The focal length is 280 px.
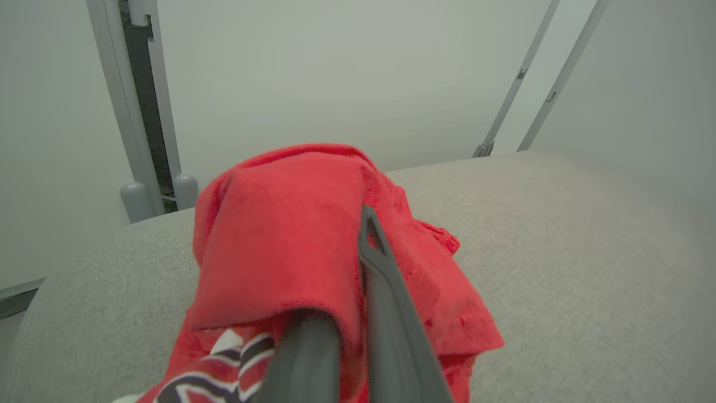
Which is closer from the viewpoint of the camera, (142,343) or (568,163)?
(142,343)

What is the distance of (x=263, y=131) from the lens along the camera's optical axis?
1.745 feet

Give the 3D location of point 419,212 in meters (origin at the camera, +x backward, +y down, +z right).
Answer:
(-0.315, 0.014, 0.073)

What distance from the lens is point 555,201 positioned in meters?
0.383

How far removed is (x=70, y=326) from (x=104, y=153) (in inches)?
12.91

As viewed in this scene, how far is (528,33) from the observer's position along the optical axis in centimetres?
81.2

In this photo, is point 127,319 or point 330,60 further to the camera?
point 330,60

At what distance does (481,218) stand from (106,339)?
0.351 m

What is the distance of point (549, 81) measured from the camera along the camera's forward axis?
33.98 inches

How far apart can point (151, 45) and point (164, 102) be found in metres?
0.081

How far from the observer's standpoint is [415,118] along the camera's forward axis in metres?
0.758

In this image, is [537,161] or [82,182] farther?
[537,161]

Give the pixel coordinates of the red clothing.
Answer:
(279,235)

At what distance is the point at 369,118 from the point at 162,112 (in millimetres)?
419

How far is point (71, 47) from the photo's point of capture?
1.036 feet

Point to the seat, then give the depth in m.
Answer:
[559,235], 0.313 m

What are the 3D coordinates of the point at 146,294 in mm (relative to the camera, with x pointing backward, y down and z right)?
(-197, 70, -155)

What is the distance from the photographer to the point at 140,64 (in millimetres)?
368

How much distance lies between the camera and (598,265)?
0.924ft
